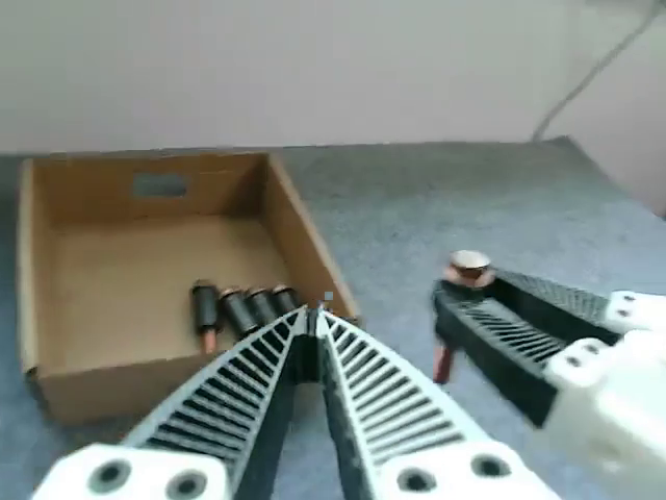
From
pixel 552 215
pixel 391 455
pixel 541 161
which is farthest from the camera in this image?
pixel 541 161

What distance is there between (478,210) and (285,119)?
0.239 meters

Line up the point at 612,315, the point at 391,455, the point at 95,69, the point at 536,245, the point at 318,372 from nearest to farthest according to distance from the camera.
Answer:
1. the point at 391,455
2. the point at 318,372
3. the point at 612,315
4. the point at 95,69
5. the point at 536,245

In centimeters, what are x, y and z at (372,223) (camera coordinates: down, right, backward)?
(-2.7, 4.0, -47.1)

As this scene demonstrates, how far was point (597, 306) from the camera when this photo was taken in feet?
0.573

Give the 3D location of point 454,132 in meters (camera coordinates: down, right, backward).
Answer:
(-0.158, 0.165, -0.635)

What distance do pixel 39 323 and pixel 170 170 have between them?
16.0 cm

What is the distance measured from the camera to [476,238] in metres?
0.497

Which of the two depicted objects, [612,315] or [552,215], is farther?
[552,215]

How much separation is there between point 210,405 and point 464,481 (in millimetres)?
48

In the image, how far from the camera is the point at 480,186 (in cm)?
57.9

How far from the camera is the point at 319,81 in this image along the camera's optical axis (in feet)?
1.627

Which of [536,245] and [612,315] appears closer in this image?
[612,315]

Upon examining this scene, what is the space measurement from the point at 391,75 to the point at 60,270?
0.385m

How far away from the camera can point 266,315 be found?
336 millimetres

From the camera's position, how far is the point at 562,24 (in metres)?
0.579

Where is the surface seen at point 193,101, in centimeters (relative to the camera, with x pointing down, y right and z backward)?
(-14.3, -13.4, -45.4)

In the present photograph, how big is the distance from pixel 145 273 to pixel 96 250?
44mm

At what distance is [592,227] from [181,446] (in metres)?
0.596

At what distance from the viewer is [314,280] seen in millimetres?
336

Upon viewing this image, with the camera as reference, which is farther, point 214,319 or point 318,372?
point 214,319

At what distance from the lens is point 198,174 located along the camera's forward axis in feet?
1.280

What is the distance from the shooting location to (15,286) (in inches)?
13.32
